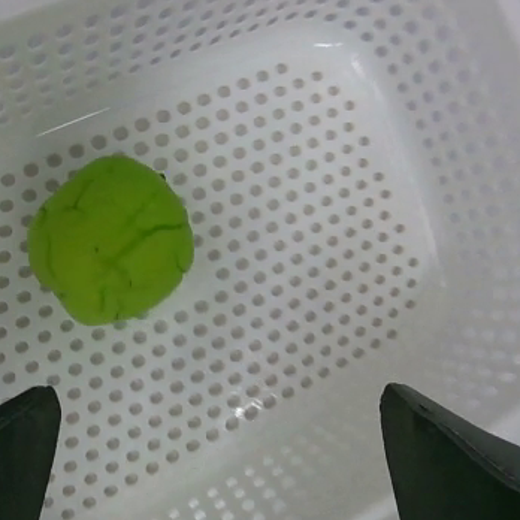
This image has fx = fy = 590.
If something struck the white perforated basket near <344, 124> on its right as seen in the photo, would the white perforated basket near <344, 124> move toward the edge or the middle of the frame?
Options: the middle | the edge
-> the middle
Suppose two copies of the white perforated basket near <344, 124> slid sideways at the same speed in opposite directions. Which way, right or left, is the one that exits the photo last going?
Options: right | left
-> left
